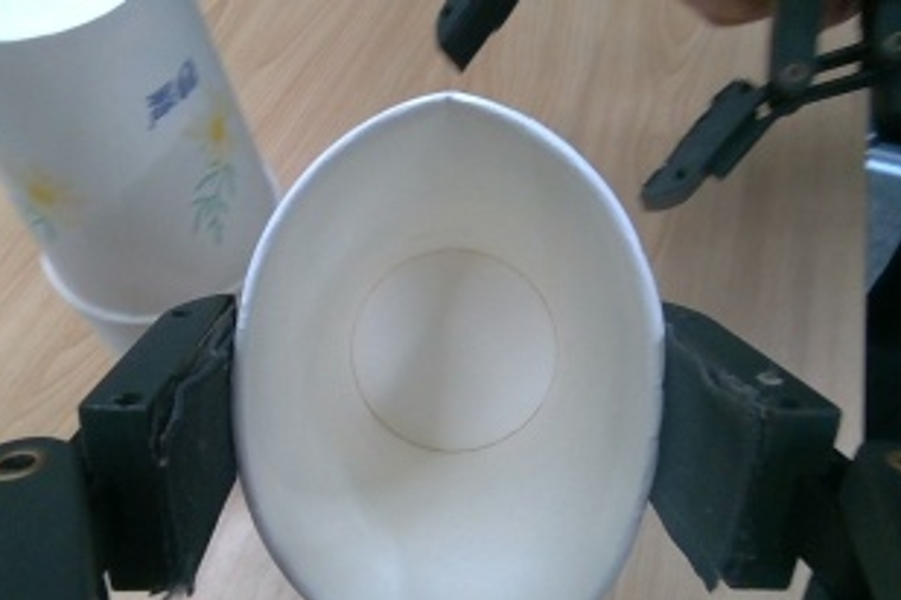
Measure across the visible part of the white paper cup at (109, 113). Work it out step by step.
Real span ≈ 5.5 cm
Edge pixels: (3, 179), (214, 49)
Span in the image = √((214 - 3)² + (179 - 49)²) = 248 px
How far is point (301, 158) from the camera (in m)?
0.334
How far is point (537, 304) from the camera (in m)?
0.119
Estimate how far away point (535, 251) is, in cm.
11.0
